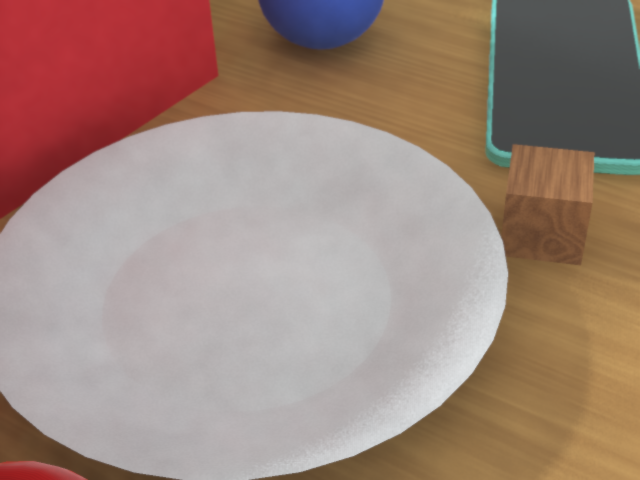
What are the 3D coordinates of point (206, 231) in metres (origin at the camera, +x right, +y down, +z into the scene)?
(-0.047, -0.003, 0.413)

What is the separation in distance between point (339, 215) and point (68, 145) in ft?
0.417

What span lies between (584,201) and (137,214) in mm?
179

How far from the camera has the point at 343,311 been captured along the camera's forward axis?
1.231 feet

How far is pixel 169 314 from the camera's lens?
1.239ft

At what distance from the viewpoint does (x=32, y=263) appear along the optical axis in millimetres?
383

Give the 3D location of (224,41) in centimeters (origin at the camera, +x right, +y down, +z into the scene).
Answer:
(-5.1, -10.6, 53.4)

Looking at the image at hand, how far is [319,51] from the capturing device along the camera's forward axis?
0.523 m

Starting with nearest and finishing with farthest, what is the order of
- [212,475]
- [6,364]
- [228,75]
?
[212,475]
[6,364]
[228,75]

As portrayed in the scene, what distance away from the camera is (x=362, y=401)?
0.334 meters

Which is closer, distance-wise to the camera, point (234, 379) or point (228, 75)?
point (234, 379)

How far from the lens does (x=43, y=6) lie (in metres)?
0.403

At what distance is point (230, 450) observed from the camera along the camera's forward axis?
0.315 meters

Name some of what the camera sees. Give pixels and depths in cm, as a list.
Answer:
- block [548,204]: 37.9 cm

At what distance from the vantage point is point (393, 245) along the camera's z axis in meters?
0.397

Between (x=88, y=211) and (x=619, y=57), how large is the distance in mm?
267
